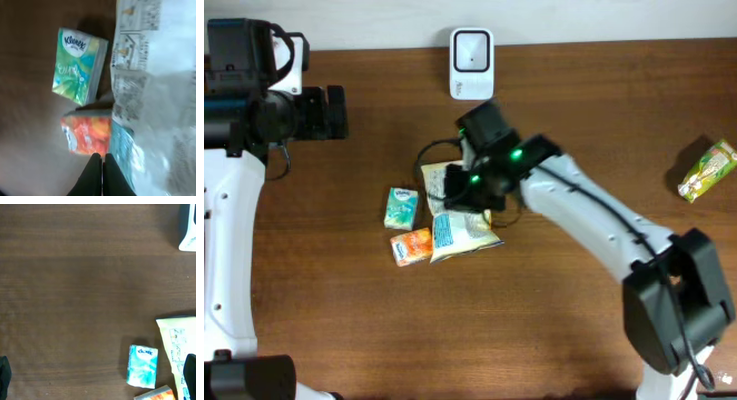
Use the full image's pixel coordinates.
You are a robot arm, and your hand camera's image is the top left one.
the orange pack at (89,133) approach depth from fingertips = 9.3 centimeters
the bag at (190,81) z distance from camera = 12.9 centimeters
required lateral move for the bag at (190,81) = right
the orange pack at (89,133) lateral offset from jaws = 1.4 centimeters left
